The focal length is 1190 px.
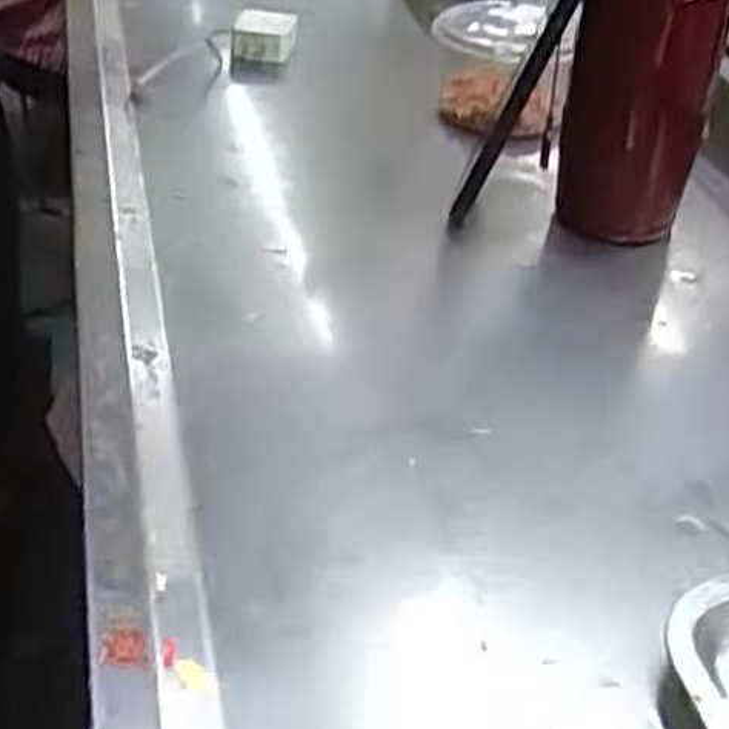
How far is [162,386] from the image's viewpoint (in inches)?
22.57

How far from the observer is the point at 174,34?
1.046m

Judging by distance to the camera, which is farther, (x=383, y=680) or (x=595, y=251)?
(x=595, y=251)

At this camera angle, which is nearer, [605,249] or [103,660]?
[103,660]

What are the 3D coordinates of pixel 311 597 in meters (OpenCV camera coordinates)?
(-0.021, 0.092, 0.466)

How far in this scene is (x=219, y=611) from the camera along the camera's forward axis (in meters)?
0.457

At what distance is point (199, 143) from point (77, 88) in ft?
0.304

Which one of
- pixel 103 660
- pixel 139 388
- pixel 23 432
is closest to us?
pixel 103 660

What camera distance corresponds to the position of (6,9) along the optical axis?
4.922ft

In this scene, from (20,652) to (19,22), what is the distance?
31.44 inches

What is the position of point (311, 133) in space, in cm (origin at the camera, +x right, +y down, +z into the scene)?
(-4.2, -18.4, 95.0)

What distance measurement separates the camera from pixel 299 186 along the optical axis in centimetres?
100.8

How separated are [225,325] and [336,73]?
1.123 ft

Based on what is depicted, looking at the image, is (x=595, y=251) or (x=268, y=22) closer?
(x=595, y=251)

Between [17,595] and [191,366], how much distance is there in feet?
1.948

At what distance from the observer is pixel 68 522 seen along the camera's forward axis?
3.496 feet

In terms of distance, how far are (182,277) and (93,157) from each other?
170 mm

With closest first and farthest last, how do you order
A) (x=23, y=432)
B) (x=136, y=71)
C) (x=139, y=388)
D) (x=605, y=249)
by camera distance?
(x=139, y=388)
(x=605, y=249)
(x=136, y=71)
(x=23, y=432)

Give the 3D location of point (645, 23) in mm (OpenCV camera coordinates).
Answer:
(171, -207, 731)

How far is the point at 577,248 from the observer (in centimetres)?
75.3

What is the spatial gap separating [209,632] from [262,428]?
15.3 centimetres

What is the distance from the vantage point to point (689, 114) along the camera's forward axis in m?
0.758

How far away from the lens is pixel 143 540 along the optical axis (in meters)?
0.480
